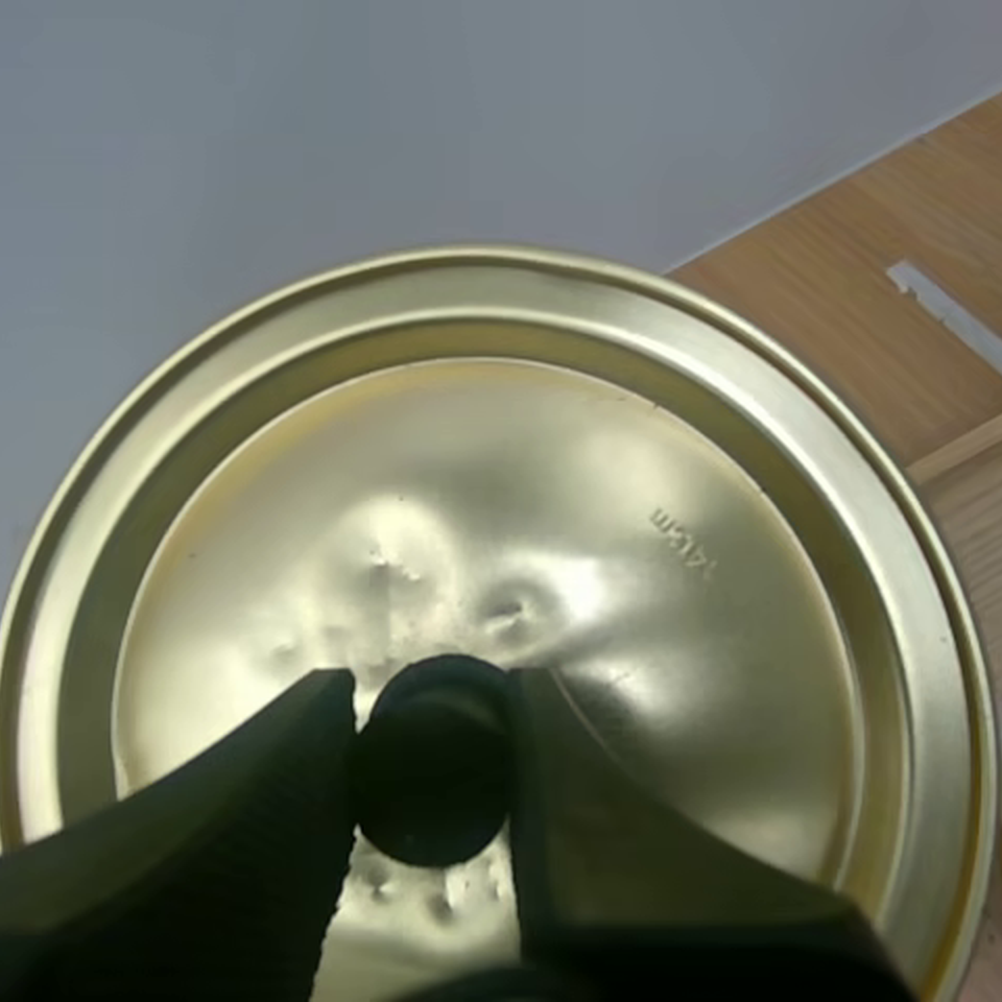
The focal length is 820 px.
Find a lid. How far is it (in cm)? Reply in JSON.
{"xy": [506, 458], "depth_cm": 15.4}
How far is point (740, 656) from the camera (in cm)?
14.5
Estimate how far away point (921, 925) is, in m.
0.128
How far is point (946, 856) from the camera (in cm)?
12.9
